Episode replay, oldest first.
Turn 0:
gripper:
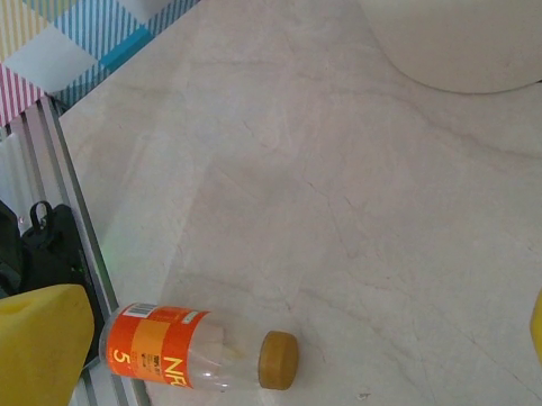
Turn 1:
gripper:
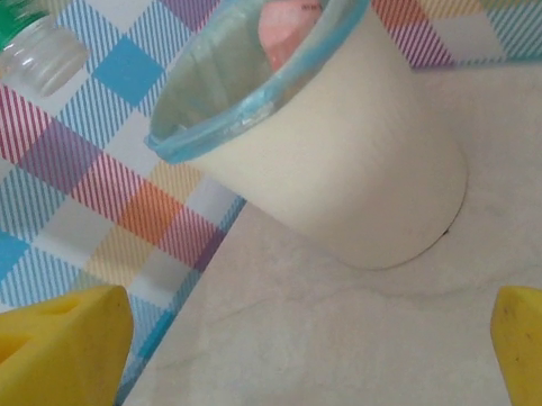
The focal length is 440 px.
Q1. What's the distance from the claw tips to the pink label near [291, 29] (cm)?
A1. 32.5 cm

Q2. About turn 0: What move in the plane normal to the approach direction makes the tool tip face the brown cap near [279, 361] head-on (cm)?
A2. Left 2.1 cm, down 21.3 cm

